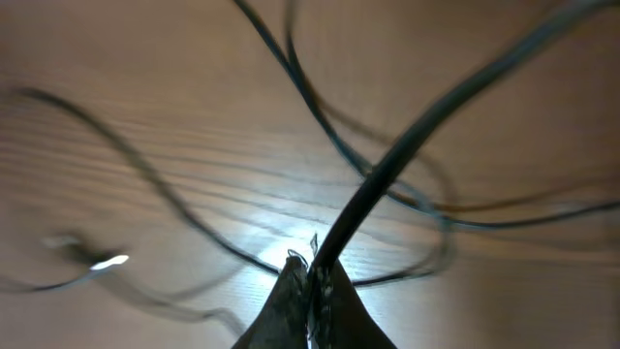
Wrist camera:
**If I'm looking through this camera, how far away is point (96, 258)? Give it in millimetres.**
approx. 312 mm

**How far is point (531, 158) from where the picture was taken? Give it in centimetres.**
approx. 22.9 cm

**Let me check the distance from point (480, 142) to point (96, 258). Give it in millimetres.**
approx. 365 mm

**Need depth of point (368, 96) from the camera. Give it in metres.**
approx. 0.237 m

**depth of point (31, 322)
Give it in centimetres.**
approx. 34.6 cm

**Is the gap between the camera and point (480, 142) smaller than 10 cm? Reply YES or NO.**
NO

